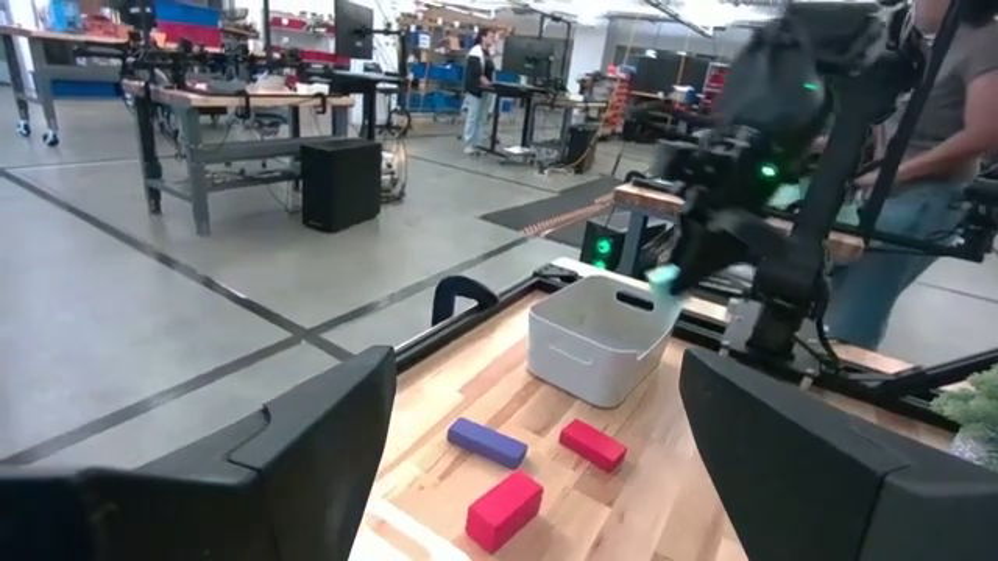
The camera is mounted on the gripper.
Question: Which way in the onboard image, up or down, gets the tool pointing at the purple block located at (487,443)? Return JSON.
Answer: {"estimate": "down"}

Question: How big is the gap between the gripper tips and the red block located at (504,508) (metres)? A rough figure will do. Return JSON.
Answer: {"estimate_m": 0.32}

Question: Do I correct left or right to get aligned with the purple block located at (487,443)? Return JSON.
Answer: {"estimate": "left"}

